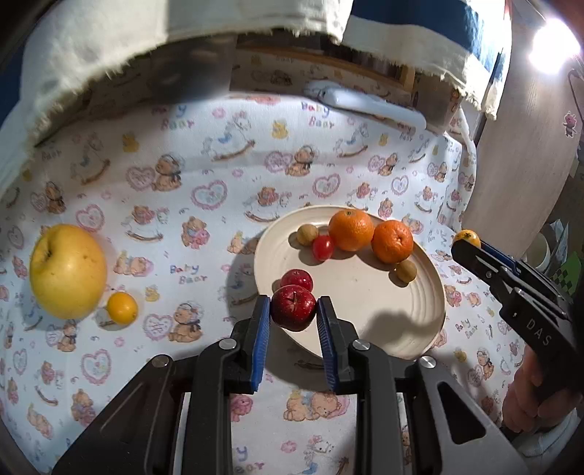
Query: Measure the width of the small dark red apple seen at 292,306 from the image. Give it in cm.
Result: It's about 2.5 cm across.
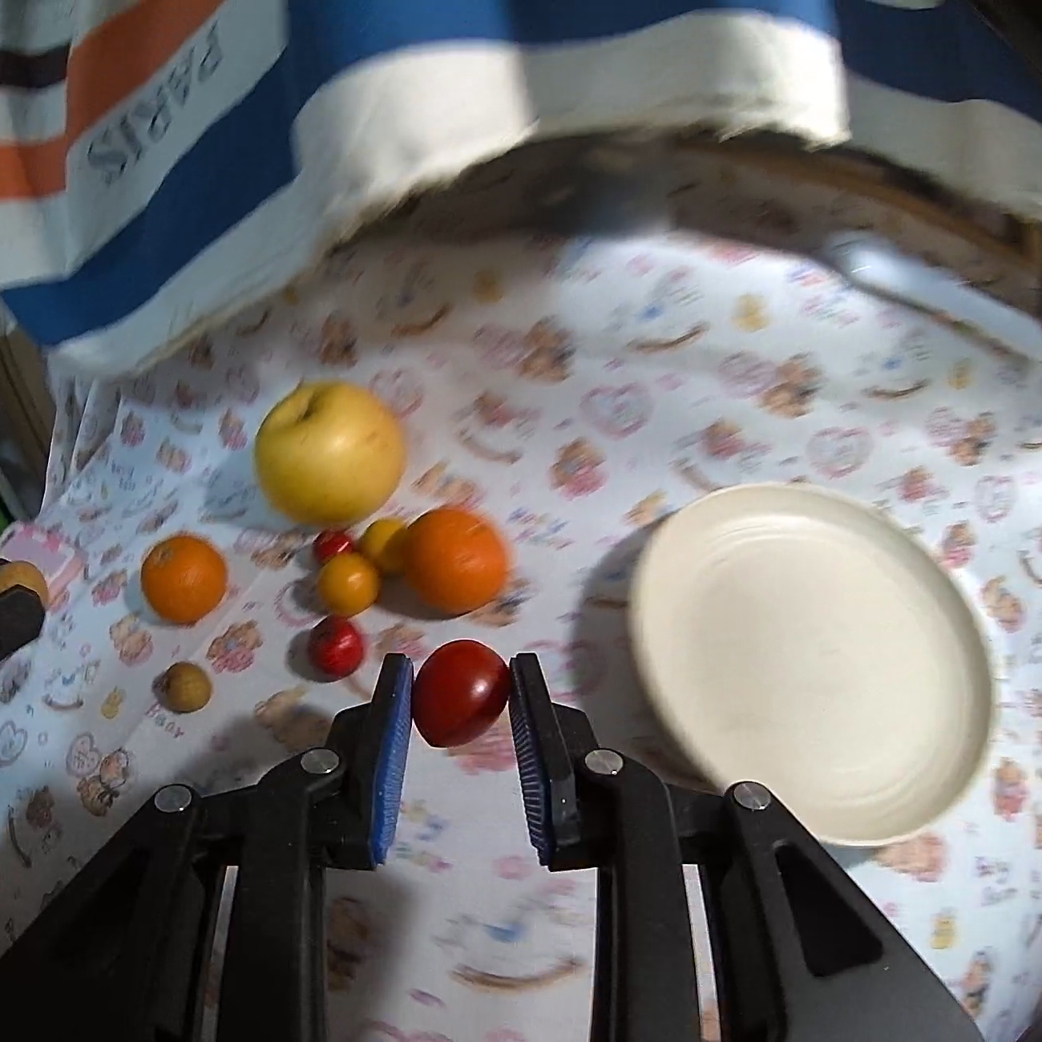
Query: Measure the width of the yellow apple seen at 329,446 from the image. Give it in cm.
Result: It's about 8.4 cm across.
